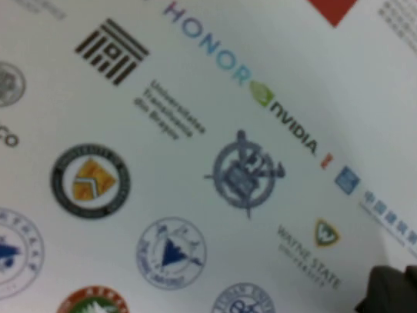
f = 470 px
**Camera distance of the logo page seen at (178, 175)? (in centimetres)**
11.8 centimetres.

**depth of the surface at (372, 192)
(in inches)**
5.3 inches.

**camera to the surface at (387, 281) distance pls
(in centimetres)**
10.4 centimetres.

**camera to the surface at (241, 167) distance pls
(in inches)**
4.9 inches.

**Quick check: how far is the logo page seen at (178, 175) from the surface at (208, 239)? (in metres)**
0.018 metres.

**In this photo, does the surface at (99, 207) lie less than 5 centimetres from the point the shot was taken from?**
No.

